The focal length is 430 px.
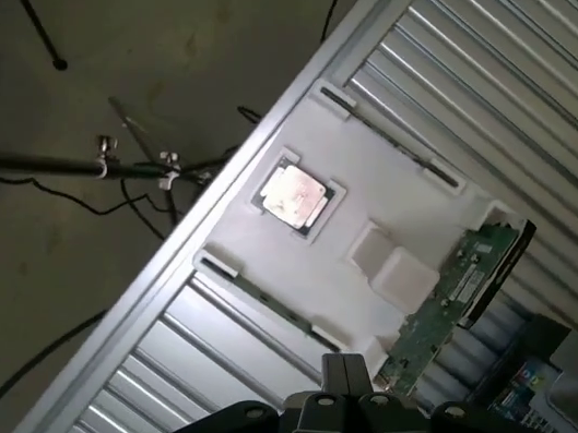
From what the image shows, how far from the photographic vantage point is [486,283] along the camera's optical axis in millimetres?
292

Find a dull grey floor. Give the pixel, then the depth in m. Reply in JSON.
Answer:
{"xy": [183, 15], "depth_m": 1.202}

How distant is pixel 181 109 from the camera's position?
47.51 inches

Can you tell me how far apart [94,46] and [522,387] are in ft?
4.27

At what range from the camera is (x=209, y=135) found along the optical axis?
1202 mm

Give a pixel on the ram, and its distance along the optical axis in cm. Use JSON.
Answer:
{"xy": [427, 325], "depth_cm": 31.9}

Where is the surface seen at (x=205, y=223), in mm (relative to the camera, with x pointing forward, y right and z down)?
(375, -71, 5)

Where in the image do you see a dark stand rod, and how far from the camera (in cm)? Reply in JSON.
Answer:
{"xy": [28, 165], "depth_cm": 39.1}

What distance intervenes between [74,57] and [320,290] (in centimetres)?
117.8

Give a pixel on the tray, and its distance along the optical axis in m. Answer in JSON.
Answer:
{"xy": [378, 202], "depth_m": 0.360}

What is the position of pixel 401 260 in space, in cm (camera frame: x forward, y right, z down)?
(22.2, 5.9, 2.3)

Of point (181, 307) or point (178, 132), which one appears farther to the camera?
point (178, 132)

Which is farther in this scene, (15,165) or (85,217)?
(85,217)

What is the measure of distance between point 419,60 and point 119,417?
1.337 ft

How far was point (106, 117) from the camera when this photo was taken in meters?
1.22

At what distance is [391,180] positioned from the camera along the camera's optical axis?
359 mm

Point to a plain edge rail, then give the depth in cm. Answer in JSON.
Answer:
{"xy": [372, 17], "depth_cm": 36.2}

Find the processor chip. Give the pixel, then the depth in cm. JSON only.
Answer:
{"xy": [293, 195], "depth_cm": 34.9}

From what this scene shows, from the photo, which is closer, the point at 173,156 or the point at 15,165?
the point at 15,165

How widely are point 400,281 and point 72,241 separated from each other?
47.83 inches

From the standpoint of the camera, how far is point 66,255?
4.069ft

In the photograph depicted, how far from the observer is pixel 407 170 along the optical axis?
0.36m

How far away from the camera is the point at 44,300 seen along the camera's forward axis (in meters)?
1.25
